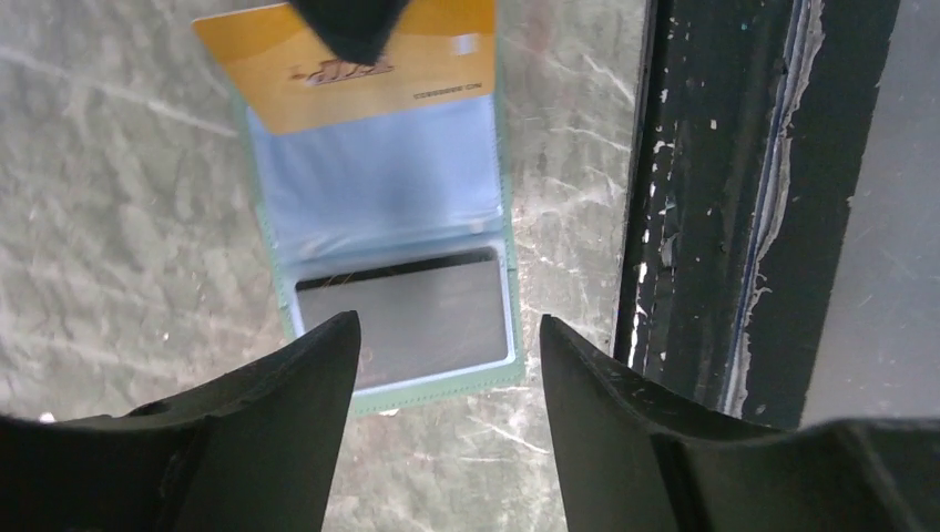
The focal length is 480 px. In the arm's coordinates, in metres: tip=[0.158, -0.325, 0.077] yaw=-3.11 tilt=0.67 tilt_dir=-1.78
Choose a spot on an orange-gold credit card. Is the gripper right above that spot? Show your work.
Orange-gold credit card: at (305, 89)
Spot straight below the gripper: (429, 276)
Offset right in the picture ~ -0.044 m
Offset up in the picture ~ 0.072 m
Picture right, in the arm's axes = (cos(yaw), sin(yaw)) = (cos(-3.11), sin(-3.11)) = (-1.000, -0.032)
Picture up, in the arm's axes = (-sin(yaw), cos(yaw)) = (0.032, -1.000)
Move = offset right * picture right + offset up * picture up = -0.044 * (-1.000, -0.032) + 0.072 * (0.032, -1.000) = (0.046, -0.071) m
Goal = tip + move = (0.158, -0.325) + (0.046, -0.071) = (0.204, -0.396) m
Distance to move = sqrt(0.046**2 + (-0.071)**2) = 0.085 m
Lined up (within 0.02 m)? 0.085 >= 0.02, so no
